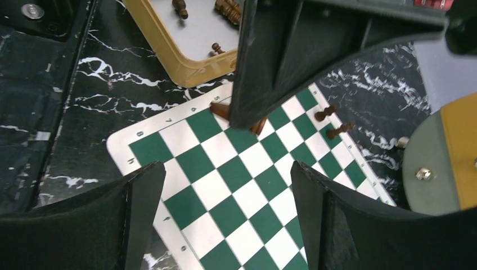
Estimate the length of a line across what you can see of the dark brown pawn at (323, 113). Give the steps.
Real span: about 3.9 cm
Edges: (315, 118), (337, 107)
Apparent span = sqrt((337 - 315)^2 + (118 - 107)^2) = 25 px
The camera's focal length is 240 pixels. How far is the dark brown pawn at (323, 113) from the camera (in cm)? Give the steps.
Depth = focal length * real span / apparent span = 240 * 3.9 / 25 = 37.4 cm
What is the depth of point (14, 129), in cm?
23.4
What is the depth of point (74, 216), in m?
0.067
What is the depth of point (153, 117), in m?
0.292
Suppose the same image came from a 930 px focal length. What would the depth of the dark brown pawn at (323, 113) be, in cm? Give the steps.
Depth = focal length * real span / apparent span = 930 * 3.9 / 25 = 145.1 cm
